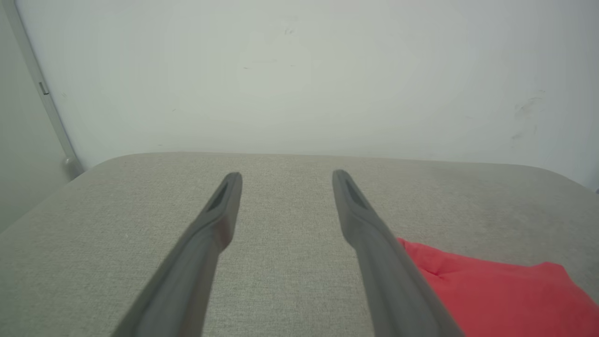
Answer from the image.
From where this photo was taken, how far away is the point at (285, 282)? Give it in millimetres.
240 millimetres
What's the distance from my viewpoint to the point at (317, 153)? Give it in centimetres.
72.5 centimetres
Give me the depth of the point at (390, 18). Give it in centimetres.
55.8 centimetres
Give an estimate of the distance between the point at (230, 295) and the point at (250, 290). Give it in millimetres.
20 millimetres
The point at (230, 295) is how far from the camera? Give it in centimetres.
22.5 centimetres
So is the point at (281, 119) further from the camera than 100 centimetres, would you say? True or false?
false
